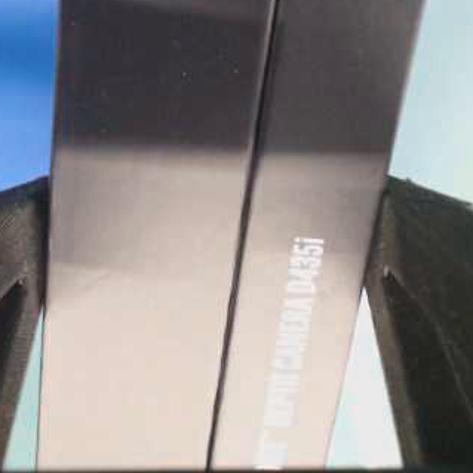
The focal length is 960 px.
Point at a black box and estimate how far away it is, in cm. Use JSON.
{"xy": [246, 146], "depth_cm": 13.5}
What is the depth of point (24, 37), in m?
0.278
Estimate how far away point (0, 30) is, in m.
0.277
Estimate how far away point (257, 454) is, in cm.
16.3
